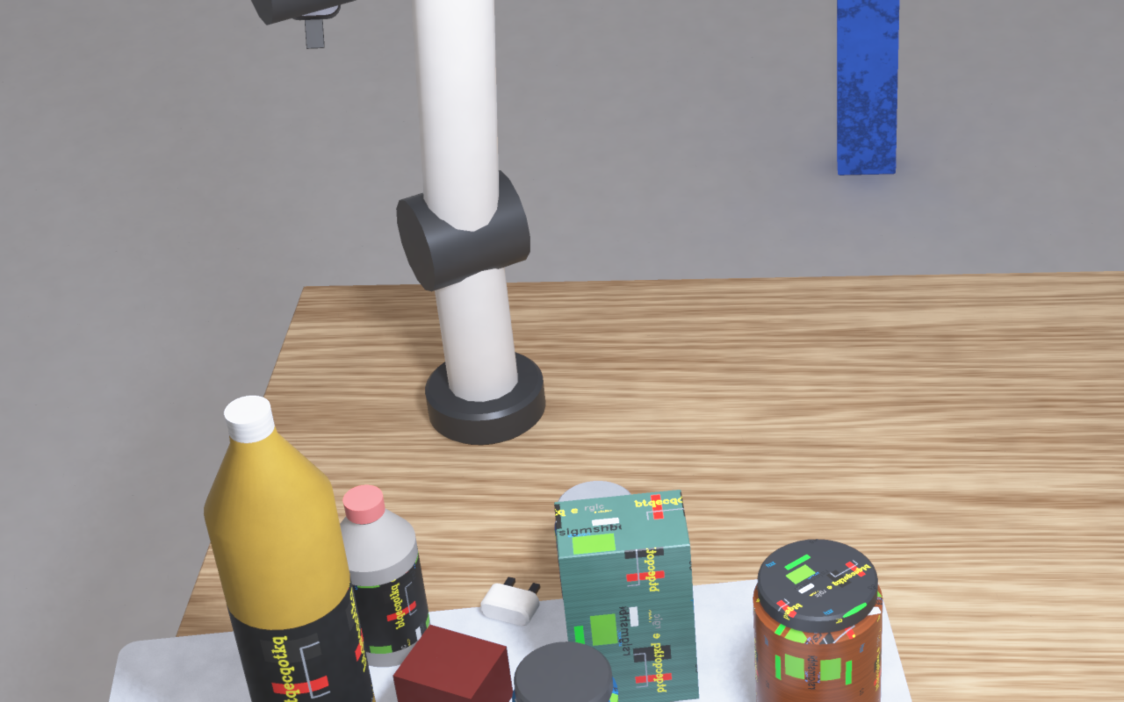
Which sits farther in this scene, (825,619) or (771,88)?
(771,88)

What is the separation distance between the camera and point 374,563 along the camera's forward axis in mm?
1398

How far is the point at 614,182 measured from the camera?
367.4 centimetres

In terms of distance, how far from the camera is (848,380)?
170.8 cm

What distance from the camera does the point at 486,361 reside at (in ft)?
5.403

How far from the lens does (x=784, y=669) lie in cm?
127.7

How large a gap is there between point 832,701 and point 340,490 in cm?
53.5

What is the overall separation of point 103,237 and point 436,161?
229.9cm

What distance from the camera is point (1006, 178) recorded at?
3560mm

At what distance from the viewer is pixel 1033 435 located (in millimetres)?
1621

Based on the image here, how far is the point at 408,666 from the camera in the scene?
1382 mm

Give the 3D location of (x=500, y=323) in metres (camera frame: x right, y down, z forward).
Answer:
(-0.053, -0.024, 1.635)

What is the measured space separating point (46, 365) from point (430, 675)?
2.125 meters

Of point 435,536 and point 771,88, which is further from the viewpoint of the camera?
point 771,88

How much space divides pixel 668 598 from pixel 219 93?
300.5 cm

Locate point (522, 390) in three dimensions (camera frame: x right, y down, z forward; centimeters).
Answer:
(-3.6, 3.6, 167.8)

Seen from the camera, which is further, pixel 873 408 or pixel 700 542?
pixel 873 408
